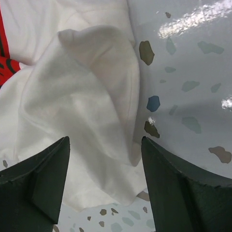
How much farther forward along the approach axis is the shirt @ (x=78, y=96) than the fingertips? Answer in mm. 41 millimeters
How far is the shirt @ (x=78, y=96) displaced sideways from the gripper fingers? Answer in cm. 2.3 centimeters to the left
